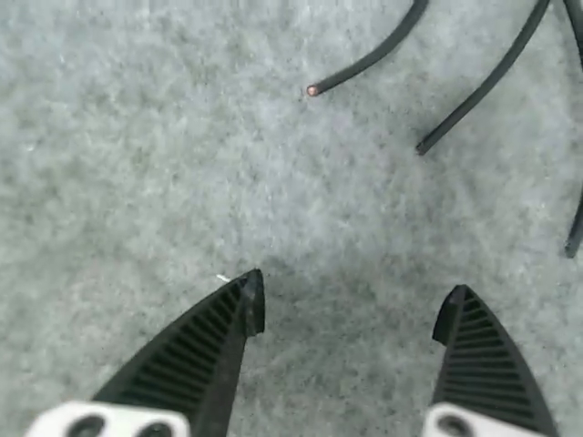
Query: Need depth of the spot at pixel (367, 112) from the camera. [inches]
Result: 5.7 in.
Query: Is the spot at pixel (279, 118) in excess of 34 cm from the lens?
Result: no
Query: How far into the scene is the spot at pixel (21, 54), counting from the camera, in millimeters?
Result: Depth: 123 mm.
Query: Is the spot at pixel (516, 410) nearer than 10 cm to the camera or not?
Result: yes
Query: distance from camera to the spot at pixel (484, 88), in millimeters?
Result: 154 mm or so.
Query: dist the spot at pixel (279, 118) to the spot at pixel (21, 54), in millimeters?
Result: approx 79 mm
